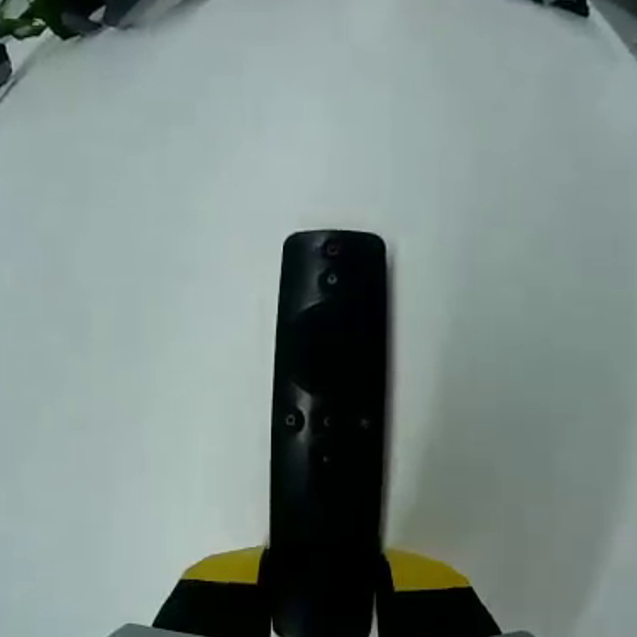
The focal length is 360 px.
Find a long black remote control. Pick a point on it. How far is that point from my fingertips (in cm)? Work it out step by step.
Where the fingertips would meet: at (322, 509), depth ≈ 12.4 cm
Long black remote control: at (322, 568), depth ≈ 10.1 cm
Forward = object depth − fingertip depth = 10.1 − 12.4 = -2.3 cm
Right of the fingertips ≈ 0.1 cm
Down from the fingertips ≈ 1.2 cm
Total distance = √(forward² + right² + down²) = √((-2.3)² + 0.1² + 1.2²) = 2.6 cm
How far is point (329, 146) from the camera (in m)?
0.142
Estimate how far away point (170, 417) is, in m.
0.132
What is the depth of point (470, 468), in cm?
12.4
